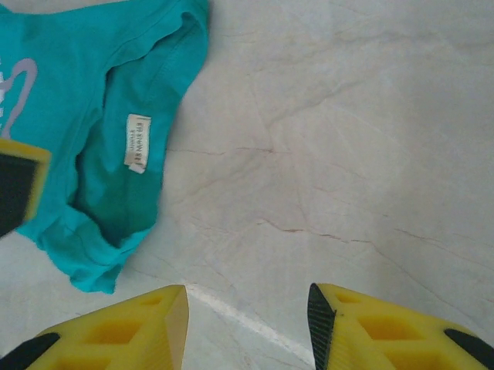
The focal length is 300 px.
**Moving sideways, through which edge could the teal t-shirt at column 96, row 77 leave the frame after the shorter trip: right or left?**
left

**If you swept your gaze across the photo from one side edge to the other, which edge, left or right, should you start from to reach the teal t-shirt at column 96, row 77 as early as possible?**
left

